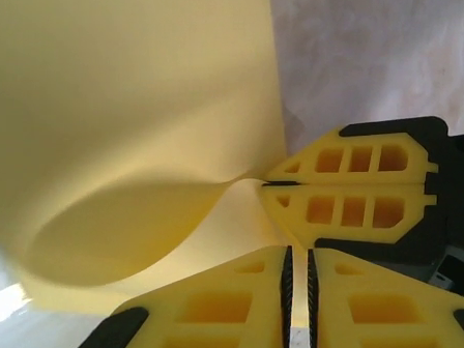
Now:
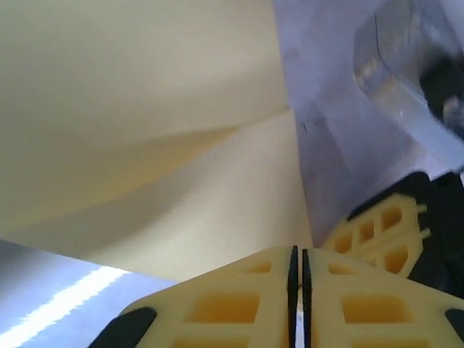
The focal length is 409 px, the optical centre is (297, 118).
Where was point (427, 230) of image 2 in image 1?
moved
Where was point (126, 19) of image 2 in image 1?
[169, 96]
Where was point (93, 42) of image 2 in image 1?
[141, 121]
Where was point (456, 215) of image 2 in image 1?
moved
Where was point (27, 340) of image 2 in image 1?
out of view
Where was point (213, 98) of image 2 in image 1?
[235, 160]
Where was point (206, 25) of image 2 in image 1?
[233, 94]
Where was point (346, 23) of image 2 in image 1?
[344, 79]
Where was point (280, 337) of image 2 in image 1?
on the gripper
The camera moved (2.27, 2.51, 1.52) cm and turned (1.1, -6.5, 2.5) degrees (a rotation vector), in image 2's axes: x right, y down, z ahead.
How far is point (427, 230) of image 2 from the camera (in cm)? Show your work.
Same point in image 1: it moved, so can't triangulate
Estimated depth ≈ 13.0 cm
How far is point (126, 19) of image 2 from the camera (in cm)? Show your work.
Same point in image 1: (169, 96)
Lens distortion: small
Without the rotation = (169, 96) rotated by (-1.1, 6.5, -2.5) degrees = (218, 109)
Parallax in x = 218 - 126 = 92 px
Pixels from centre = 218 - 297 = -79 px
Depth = (focal length * move right - pixels from centre * move ahead) / parallax = (409 * 2.27 - (-79) * 1.52) / 92 = (928.43 - (-120.08)) / 92 = 1048.51 / 92 = 11.4 cm
